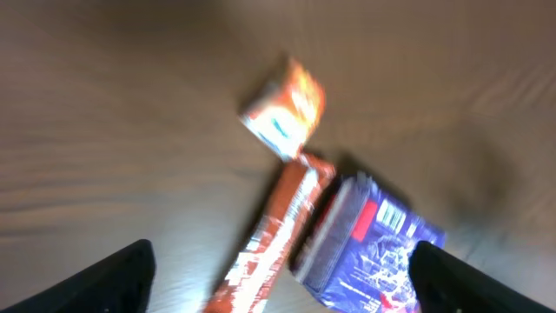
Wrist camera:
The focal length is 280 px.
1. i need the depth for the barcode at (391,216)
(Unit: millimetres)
267 mm.
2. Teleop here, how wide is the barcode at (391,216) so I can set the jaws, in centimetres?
2.1 cm.
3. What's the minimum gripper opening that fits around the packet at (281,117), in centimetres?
7.4 cm.
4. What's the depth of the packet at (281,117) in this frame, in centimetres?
24.3 cm.
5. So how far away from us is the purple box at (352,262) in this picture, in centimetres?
25.1 cm.
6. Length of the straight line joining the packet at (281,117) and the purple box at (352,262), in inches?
5.6 in.
